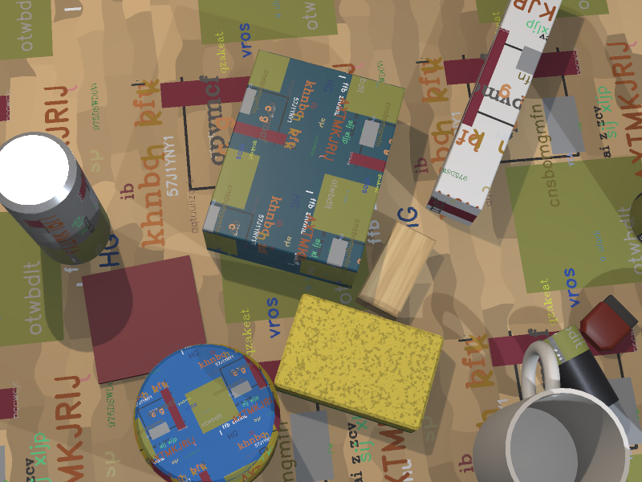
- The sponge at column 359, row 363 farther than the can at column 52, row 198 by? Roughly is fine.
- Around 9cm, I think.
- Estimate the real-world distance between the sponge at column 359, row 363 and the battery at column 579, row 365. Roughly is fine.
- About 16cm.
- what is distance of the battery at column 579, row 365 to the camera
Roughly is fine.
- Somewhere near 65cm.
